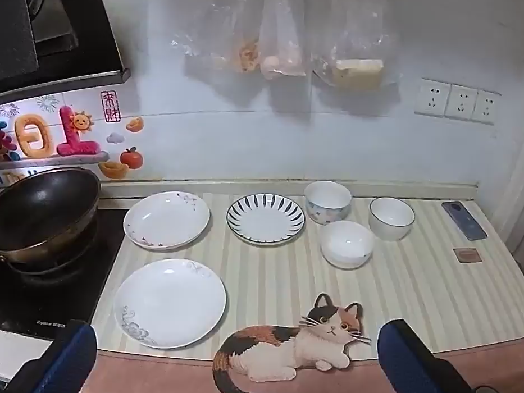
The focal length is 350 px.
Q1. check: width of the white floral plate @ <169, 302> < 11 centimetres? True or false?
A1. false

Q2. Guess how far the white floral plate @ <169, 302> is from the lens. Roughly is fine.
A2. 65 centimetres

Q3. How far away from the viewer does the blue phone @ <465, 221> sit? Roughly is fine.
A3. 79 centimetres

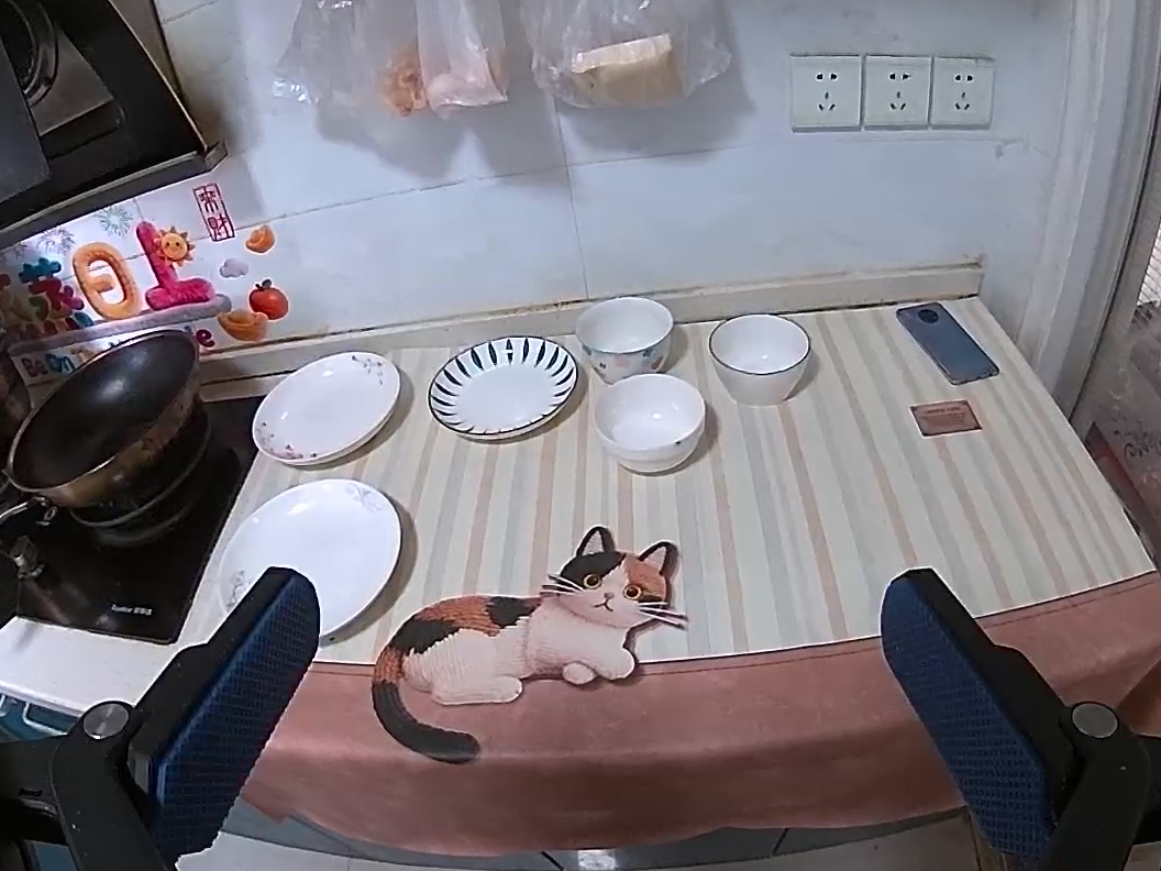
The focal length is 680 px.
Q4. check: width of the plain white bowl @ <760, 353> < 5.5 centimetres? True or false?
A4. false

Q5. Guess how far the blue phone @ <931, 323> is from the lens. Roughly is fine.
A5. 82 centimetres

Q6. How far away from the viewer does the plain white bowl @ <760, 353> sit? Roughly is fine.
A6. 77 centimetres

